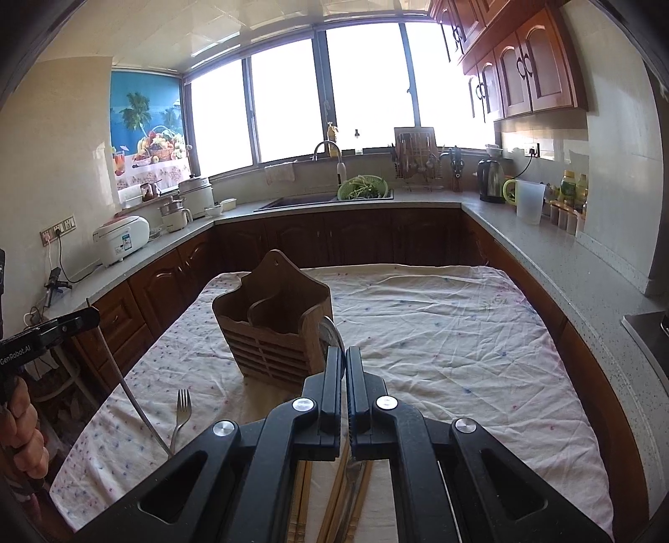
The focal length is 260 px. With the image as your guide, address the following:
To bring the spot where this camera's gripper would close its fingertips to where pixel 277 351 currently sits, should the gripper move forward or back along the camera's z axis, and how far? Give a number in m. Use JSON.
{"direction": "forward", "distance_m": 0.169}

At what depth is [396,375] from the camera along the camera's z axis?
13.73 inches

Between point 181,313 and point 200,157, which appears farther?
point 200,157

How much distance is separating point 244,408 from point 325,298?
0.644ft

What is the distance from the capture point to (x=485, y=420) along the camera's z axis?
0.251m

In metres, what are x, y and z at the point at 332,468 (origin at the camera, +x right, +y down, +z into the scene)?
(-0.009, 0.202, 0.235)

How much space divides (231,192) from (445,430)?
7.353 feet

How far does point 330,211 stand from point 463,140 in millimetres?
1229

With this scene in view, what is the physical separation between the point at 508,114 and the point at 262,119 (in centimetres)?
183.2

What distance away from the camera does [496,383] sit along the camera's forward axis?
29.6cm

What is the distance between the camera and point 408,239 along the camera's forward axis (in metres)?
1.288

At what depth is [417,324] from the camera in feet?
1.463

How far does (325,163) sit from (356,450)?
1.852 m

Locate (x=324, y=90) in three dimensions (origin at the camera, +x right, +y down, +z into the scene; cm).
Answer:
(-11.8, -151.7, 155.9)

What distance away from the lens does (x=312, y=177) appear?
5.693 ft

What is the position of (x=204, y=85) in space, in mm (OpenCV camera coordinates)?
(-1277, -1890, 1606)

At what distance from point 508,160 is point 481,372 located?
1.824 m

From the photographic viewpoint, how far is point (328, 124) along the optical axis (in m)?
1.568

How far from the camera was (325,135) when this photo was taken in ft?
5.649

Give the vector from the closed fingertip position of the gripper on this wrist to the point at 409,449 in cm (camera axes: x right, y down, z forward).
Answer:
(1.8, 0.7, -7.2)

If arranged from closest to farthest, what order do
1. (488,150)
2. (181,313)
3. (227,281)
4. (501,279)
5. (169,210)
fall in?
(501,279), (227,281), (181,313), (169,210), (488,150)

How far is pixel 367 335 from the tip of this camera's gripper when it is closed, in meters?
0.314

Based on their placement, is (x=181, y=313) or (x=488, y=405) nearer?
(x=488, y=405)

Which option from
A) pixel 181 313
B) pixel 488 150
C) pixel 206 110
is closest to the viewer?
pixel 181 313

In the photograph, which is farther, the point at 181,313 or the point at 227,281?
the point at 181,313

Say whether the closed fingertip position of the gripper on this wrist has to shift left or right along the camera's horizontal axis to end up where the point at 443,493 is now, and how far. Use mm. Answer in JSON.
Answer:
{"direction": "right", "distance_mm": 22}

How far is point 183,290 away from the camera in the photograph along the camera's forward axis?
120.8 cm
